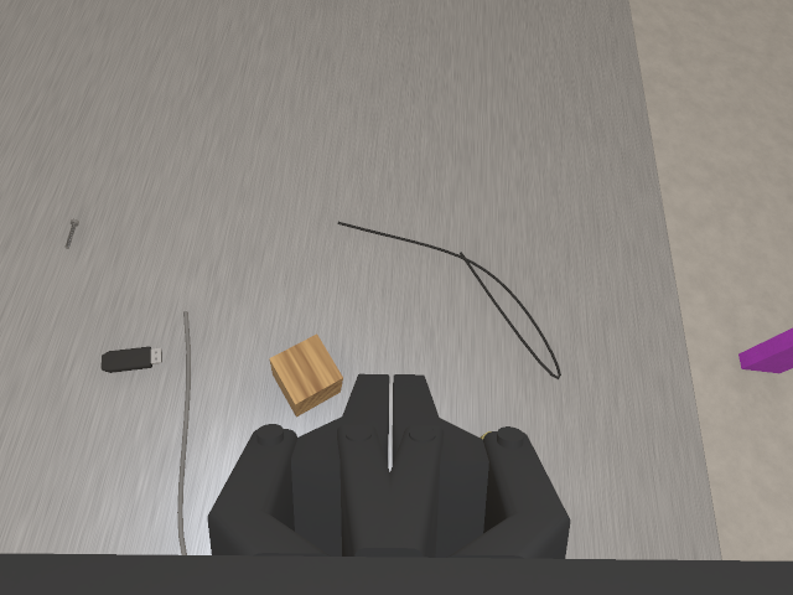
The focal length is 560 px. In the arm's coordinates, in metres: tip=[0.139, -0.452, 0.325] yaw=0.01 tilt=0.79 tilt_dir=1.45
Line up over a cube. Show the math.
Cube: at (306, 374)
Spot straight below the gripper: (330, 524)
Error right in the image ≈ -0.029 m
Error up in the image ≈ 0.117 m
Image right, in the arm's axes = (cos(yaw), sin(yaw)) = (cos(0.01), sin(0.01)) = (1.000, 0.010)
Image up, in the arm's axes = (-sin(yaw), cos(yaw)) = (-0.010, 1.000)
Move = error right * image right + error up * image up = -0.029 * (1.000, 0.010) + 0.117 * (-0.010, 1.000) = (-0.030, 0.117) m
New position = tip + move = (0.139, -0.452) + (-0.030, 0.117) = (0.109, -0.335) m
Length of the move = sqrt((-0.030)^2 + 0.117^2) = 0.121 m
Lined up already (within 0.02 m)? 0.121 >= 0.02, so no
